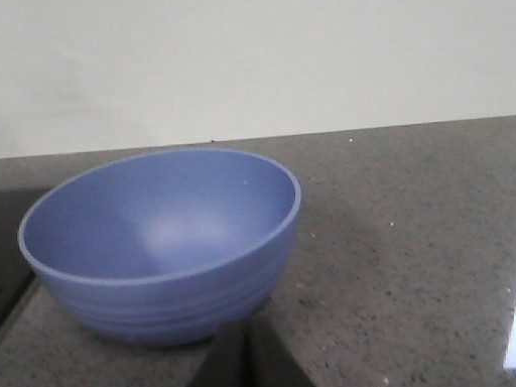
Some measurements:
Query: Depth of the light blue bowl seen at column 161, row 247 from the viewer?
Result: Roughly 12.7 inches.
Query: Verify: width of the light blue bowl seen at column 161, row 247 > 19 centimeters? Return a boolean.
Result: False
